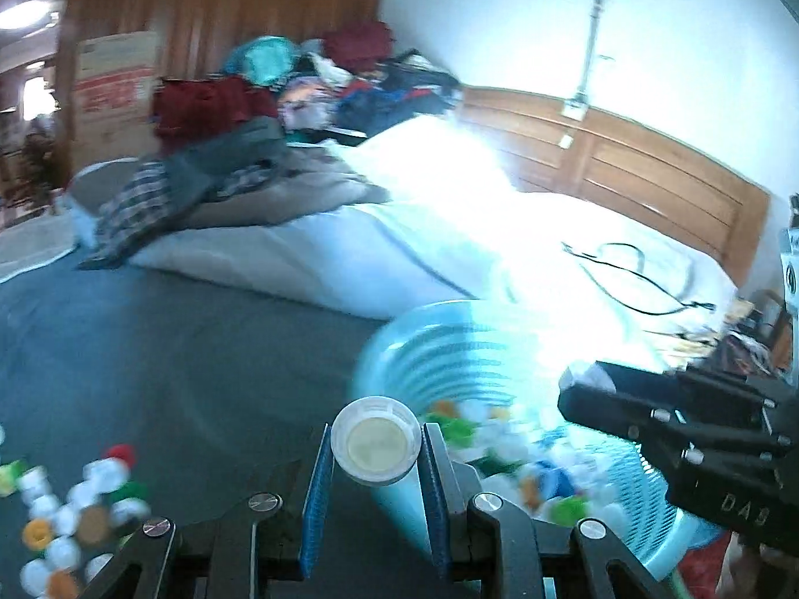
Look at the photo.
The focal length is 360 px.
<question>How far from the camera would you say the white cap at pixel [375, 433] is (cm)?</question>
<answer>About 11.4 cm from the camera.</answer>
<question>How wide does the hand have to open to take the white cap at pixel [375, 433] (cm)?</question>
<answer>2.9 cm or so.</answer>
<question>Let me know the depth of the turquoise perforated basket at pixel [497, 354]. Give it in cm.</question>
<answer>Roughly 42.1 cm from the viewpoint.</answer>
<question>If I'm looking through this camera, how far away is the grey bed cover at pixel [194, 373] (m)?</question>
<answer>Somewhere near 0.389 m.</answer>
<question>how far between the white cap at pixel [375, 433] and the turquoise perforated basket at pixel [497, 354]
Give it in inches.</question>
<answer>About 13.6 in, straight-line.</answer>
